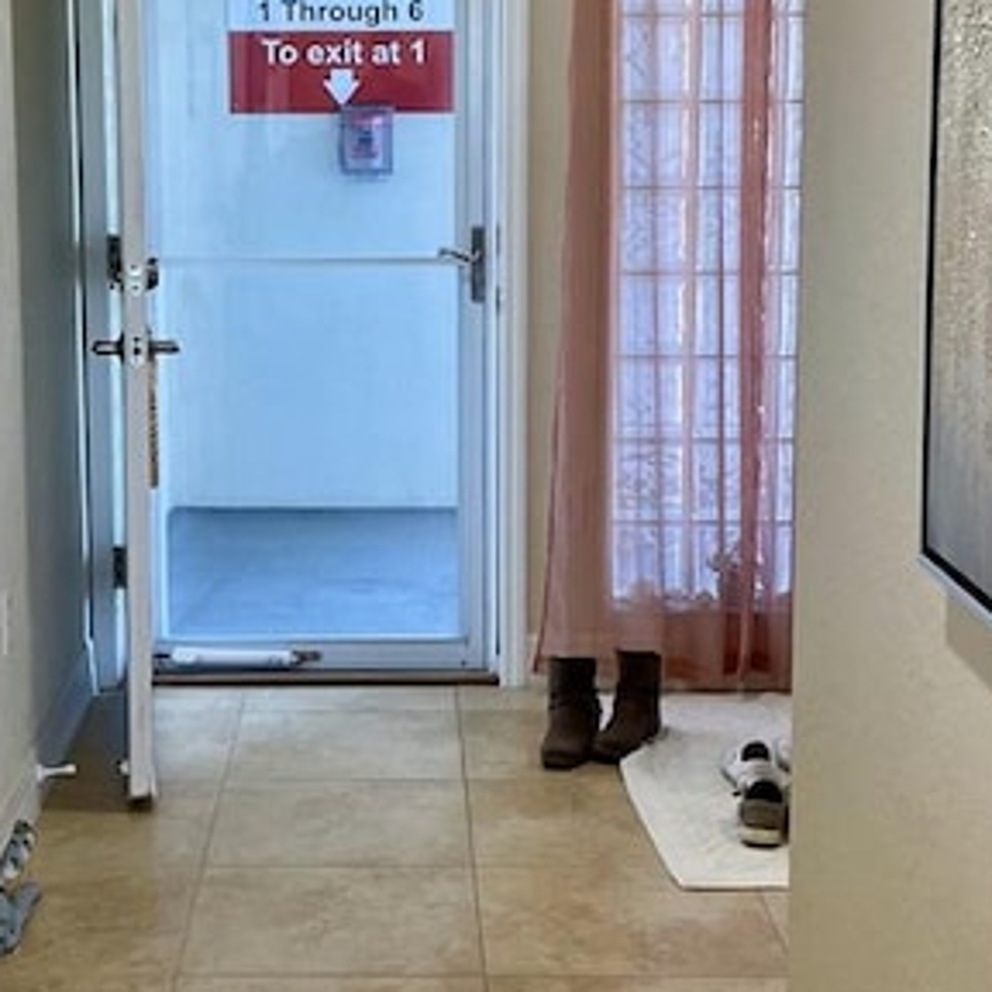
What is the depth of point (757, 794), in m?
3.722
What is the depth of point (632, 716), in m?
4.246
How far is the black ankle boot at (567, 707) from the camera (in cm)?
421.5
